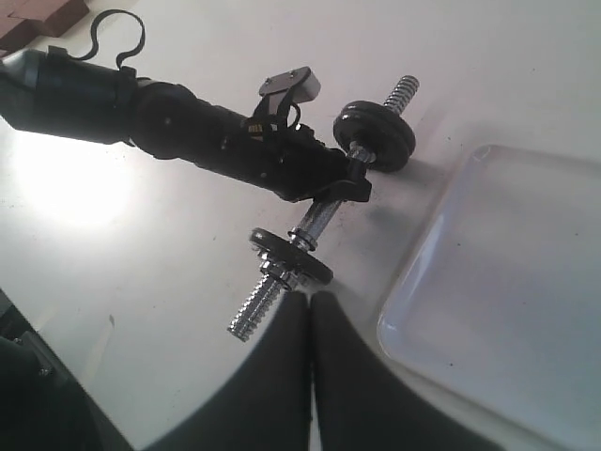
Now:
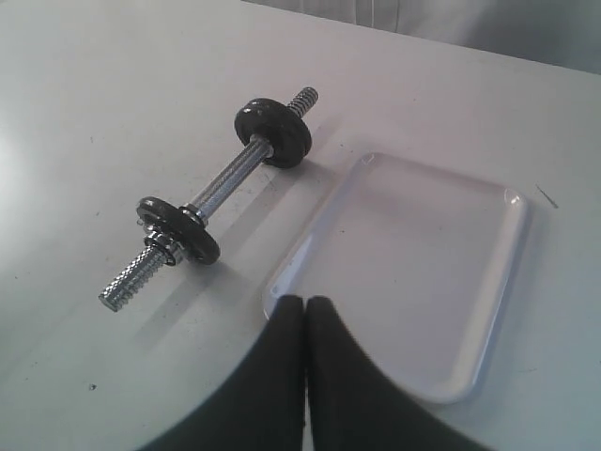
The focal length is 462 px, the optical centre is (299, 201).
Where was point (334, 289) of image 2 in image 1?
[455, 313]
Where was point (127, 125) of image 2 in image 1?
hidden
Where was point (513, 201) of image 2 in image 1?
out of view
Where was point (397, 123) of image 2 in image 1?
[514, 102]
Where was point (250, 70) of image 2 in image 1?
[342, 61]
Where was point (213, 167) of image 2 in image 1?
hidden
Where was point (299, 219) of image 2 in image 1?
[408, 231]
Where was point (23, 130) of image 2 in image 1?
[143, 156]
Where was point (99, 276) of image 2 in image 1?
[223, 302]
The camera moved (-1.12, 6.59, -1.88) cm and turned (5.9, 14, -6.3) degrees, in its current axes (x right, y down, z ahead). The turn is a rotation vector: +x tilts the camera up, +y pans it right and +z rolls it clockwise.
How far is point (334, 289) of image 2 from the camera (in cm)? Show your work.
In image 1: (455, 313)
Lens distortion: small
Corrected for the turn = (455, 313) rotated by (-5.9, -14, 6.3) degrees = (324, 369)
Shift in y = 369 - 289 = 80 px
Pixels from centre = 369 - 201 = 168 px
Depth = (focal length × move down - pixels from centre × move ahead) / shift = (462 × 6.59 - 168 × (-1.88)) / 80 = (3044.58 - (-315.84)) / 80 = 3360.42 / 80 = 42.0 cm
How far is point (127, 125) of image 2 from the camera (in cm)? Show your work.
In image 1: hidden, so can't triangulate
Depth ≈ 63.9 cm
